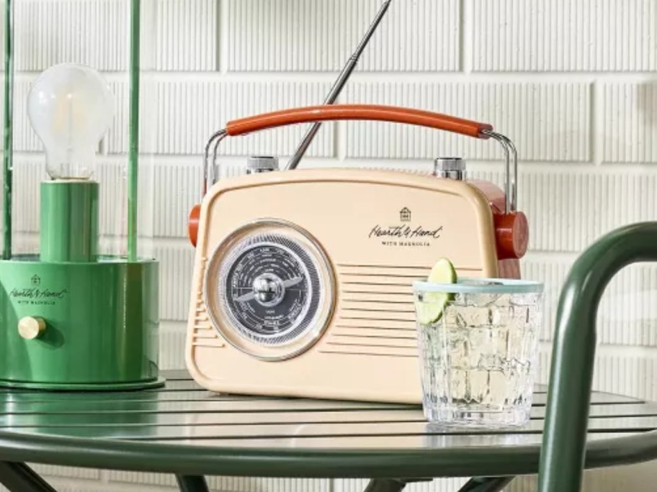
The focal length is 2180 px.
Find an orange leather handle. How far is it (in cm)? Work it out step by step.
Position in the image: (356, 115)
Endpoints: (230, 121), (492, 128)
Span in the image = sqrt((492 - 230)^2 + (128 - 121)^2) = 262 px
Actual span ≈ 19.3 cm
Distance from the camera = focal length * actual span / span in the image = 2180 * 19.3 / 262 = 160.6 cm
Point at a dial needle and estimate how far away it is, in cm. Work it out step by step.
Position in the image: (284, 284)
Endpoints: (235, 300), (302, 278)
Span in the image = sqrt((302 - 235)^2 + (300 - 278)^2) = 71 px
Actual span ≈ 5.1 cm
Distance from the camera = focal length * actual span / span in the image = 2180 * 5.1 / 71 = 156.6 cm
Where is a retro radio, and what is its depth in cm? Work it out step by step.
Position in the image: (336, 262)
Endpoints: (186, 346), (514, 165)
Span in the image = sqrt((514 - 186)^2 + (346 - 165)^2) = 375 px
Actual span ≈ 27.0 cm
Distance from the camera = focal length * actual span / span in the image = 2180 * 27.0 / 375 = 157.0 cm
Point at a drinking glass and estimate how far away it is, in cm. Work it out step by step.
Position in the image: (478, 350)
Endpoints: (475, 425), (481, 278)
Span in the image = sqrt((481 - 475)^2 + (425 - 278)^2) = 147 px
Actual span ≈ 9.6 cm
Distance from the camera = focal length * actual span / span in the image = 2180 * 9.6 / 147 = 142.4 cm
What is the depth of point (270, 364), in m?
1.576
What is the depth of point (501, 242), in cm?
152.1
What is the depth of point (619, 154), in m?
1.790
